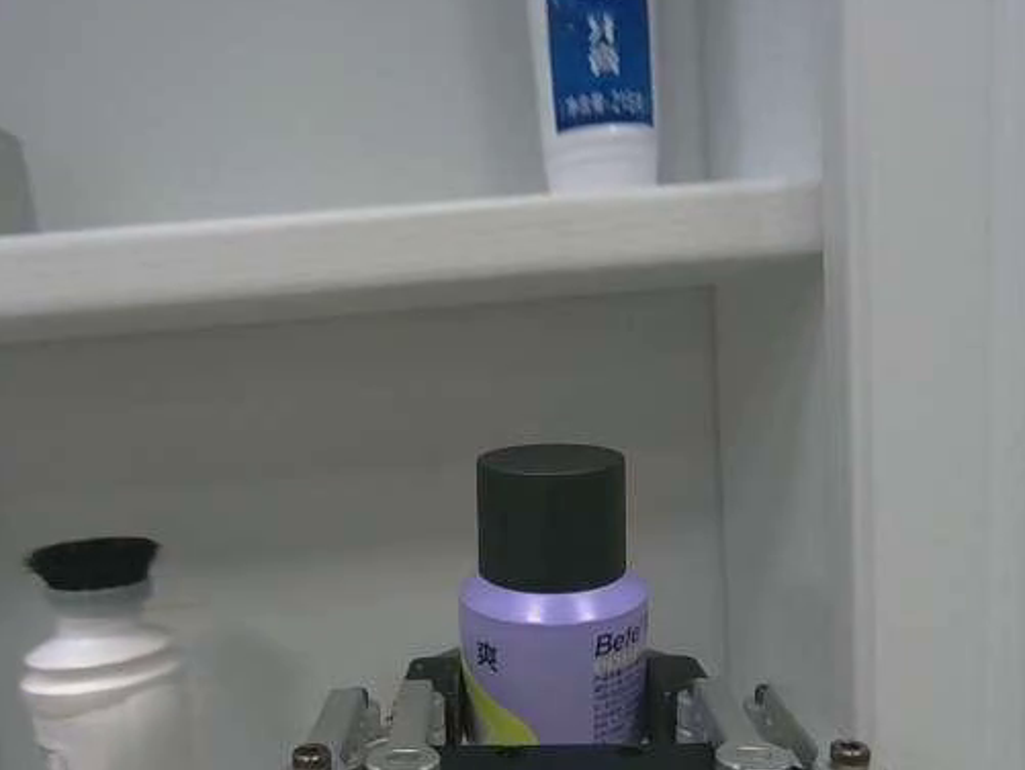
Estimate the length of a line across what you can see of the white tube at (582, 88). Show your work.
Physical span ~ 3.2 cm
Edges: (539, 90), (654, 86)
Span in the image = sqrt((654 - 539)**2 + (90 - 86)**2) = 115 px
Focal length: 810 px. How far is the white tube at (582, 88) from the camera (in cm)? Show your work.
Depth = focal length * physical span / span in the image = 810 * 3.2 / 115 = 22.5 cm
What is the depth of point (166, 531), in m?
0.283
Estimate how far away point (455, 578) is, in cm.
29.4
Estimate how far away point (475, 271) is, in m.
0.185
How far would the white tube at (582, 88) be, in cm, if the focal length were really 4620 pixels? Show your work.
Depth = focal length * physical span / span in the image = 4620 * 3.2 / 115 = 128.6 cm
